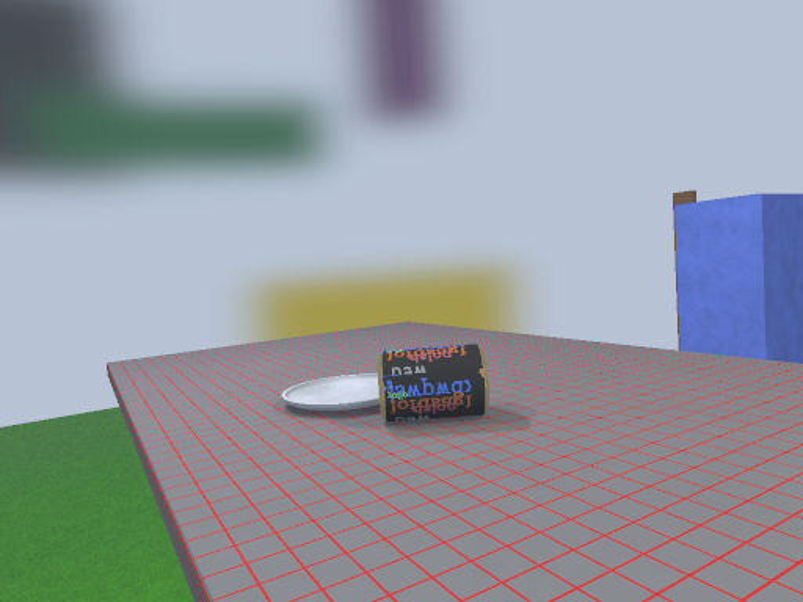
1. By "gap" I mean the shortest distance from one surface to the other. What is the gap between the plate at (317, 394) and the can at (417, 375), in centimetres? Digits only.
0.9
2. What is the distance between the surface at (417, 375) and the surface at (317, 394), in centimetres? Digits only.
21.3
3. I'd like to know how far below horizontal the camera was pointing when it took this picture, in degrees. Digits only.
4
